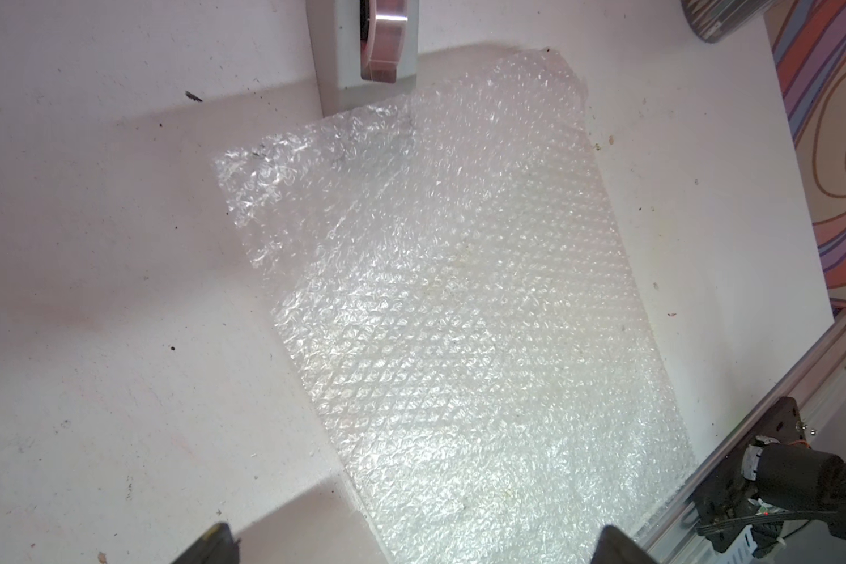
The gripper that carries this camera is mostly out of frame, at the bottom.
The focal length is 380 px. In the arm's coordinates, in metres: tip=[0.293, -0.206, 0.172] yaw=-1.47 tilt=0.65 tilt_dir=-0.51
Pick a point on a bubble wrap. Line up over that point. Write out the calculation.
Bubble wrap: at (423, 217)
Spot straight below the gripper: (307, 431)
Gap right in the picture ~ 0.078 m
Gap up in the picture ~ 0.136 m
Picture right, in the arm's axes = (cos(yaw), sin(yaw)) = (cos(-1.47), sin(-1.47)) = (0.101, -0.995)
Picture up, in the arm's axes = (-sin(yaw), cos(yaw)) = (0.995, 0.101)
Move = gap right * picture right + gap up * picture up = 0.078 * (0.101, -0.995) + 0.136 * (0.995, 0.101) = (0.143, -0.064) m
New position = tip + move = (0.293, -0.206) + (0.143, -0.064) = (0.436, -0.270) m
Distance to move = sqrt(0.143**2 + (-0.064)**2) = 0.157 m
Lined up before moving (within 0.02 m)? 0.157 >= 0.02, so no
